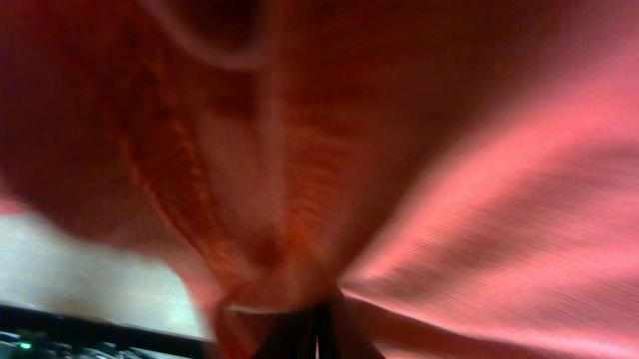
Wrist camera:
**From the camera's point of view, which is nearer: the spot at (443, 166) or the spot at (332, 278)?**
The spot at (443, 166).

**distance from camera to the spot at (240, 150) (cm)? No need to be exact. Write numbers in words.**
Eleven centimetres.

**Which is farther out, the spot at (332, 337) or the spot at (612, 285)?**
The spot at (612, 285).

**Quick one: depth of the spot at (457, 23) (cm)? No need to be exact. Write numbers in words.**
Seven centimetres.

